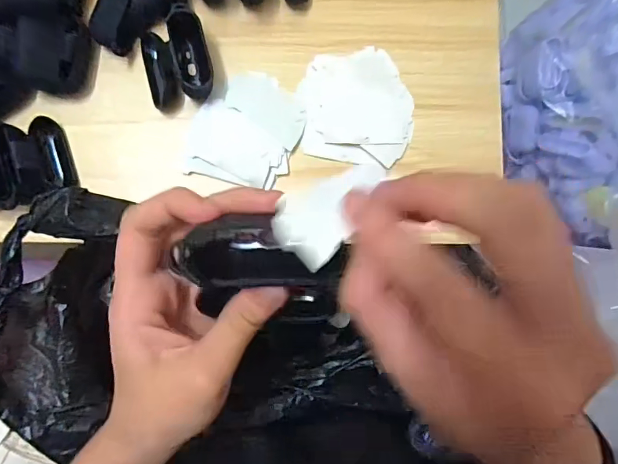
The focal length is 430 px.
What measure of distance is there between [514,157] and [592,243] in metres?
0.163

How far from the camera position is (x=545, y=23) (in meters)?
0.603

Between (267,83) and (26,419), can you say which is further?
(267,83)

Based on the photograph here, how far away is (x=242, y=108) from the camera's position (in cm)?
35.9

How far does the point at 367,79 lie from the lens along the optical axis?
37.2cm

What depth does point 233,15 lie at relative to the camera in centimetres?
37.6

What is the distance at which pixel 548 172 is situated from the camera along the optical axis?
0.598m

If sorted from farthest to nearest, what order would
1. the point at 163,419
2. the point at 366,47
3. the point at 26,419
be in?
1. the point at 366,47
2. the point at 26,419
3. the point at 163,419

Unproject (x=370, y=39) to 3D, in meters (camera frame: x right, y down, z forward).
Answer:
(0.054, -0.170, 0.380)

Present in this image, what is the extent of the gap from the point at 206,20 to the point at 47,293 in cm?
25.4

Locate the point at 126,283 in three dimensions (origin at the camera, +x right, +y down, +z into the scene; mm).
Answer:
(-77, 22, 181)

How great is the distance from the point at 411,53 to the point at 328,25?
7.8 cm

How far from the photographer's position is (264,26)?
0.377 m

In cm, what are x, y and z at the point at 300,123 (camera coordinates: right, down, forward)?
(-0.8, -9.2, 36.4)

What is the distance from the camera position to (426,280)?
0.434ft

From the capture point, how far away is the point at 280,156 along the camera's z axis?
361 millimetres

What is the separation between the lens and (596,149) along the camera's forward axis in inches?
22.58

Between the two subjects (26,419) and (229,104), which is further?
(229,104)

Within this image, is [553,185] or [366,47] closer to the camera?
[366,47]

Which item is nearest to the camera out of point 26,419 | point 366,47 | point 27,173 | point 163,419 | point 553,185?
point 163,419

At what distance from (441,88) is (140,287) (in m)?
0.313

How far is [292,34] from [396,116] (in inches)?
4.59

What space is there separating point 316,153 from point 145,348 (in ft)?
0.750
